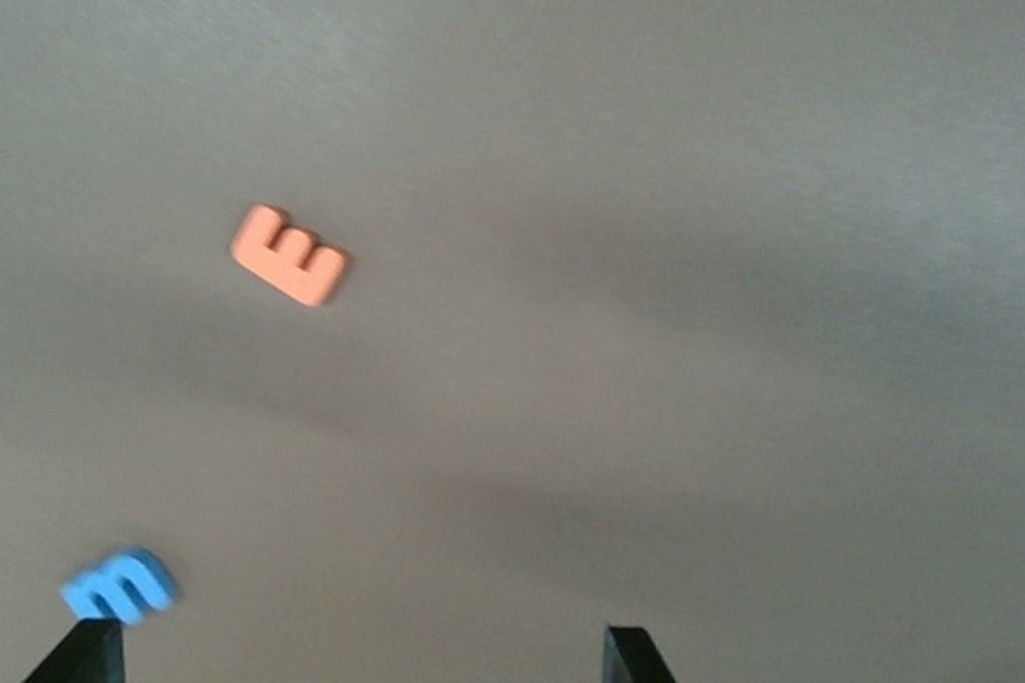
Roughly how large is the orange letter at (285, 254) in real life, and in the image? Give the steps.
Physical size ~ 3.4 cm
Edges: (242, 226), (334, 286)
Size in pixels = sqrt((334 - 242)**2 + (286 - 226)**2) = 110 px
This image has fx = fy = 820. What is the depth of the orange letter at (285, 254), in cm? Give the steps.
Distance = focal length * physical size / size in pixels = 820 * 3.4 / 110 = 25.3 cm
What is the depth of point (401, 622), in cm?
29.5
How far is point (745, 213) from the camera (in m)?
0.246
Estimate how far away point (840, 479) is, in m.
0.264
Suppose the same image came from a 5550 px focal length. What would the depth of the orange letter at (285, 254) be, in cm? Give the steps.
Distance = focal length * physical size / size in pixels = 5550 * 3.4 / 110 = 171.5 cm
